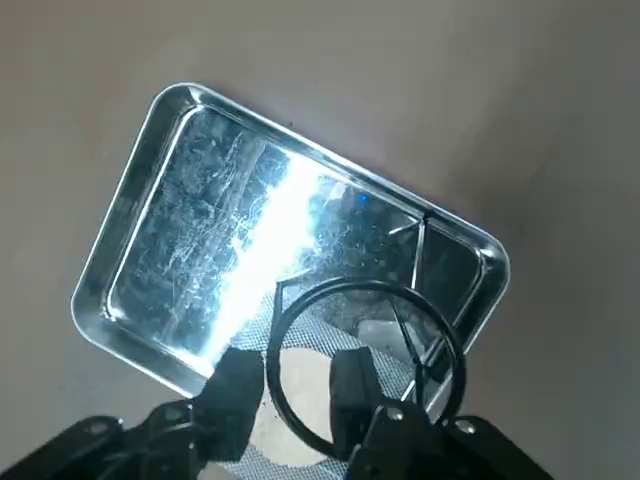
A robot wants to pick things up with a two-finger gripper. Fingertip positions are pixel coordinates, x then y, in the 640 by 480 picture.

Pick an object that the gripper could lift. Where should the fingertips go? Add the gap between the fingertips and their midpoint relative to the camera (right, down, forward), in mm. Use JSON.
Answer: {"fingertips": [[264, 161], [300, 104]], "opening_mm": 46, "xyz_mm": [-28, -76, 264]}

